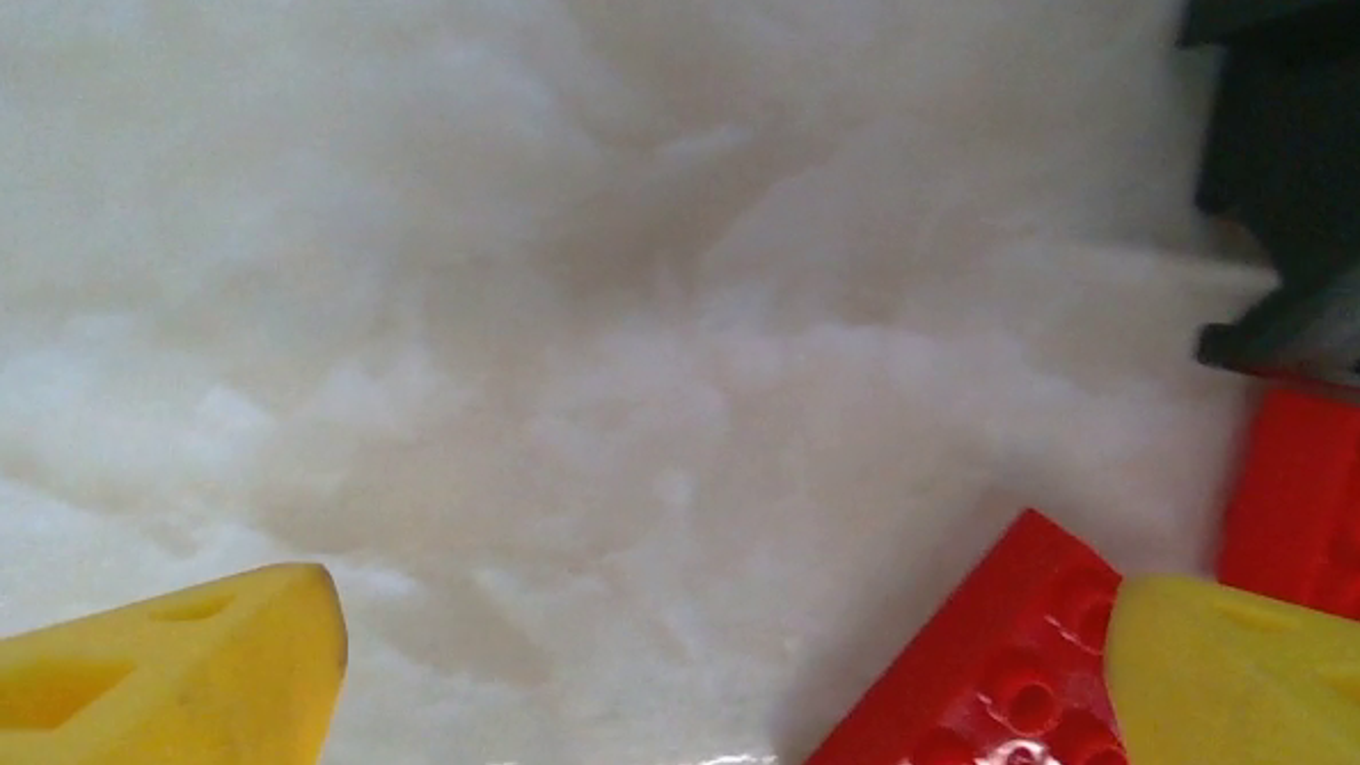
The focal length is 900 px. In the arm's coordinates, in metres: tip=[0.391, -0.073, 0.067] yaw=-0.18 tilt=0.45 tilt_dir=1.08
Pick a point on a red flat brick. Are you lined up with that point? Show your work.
Red flat brick: pixel (985, 715)
Where the gripper would land: (674, 487)
Gap right in the image ≈ 0.045 m
Gap up in the image ≈ -0.031 m
Image right, in the arm's axes = (cos(yaw), sin(yaw)) = (cos(-0.18), sin(-0.18)) = (0.984, -0.179)
Image up, in the arm's axes = (-sin(yaw), cos(yaw)) = (0.179, 0.984)
Move = gap right × image right + gap up × image up = 0.045 × (0.984, -0.179) + (-0.031) × (0.179, 0.984) = (0.039, -0.039) m
Goal = tip + move = (0.391, -0.073) + (0.039, -0.039) = (0.430, -0.112) m
Distance to move = √(0.039² + (-0.039)²) = 0.055 m
Lined up (within 0.02 m)? 0.055 ≥ 0.02, so no
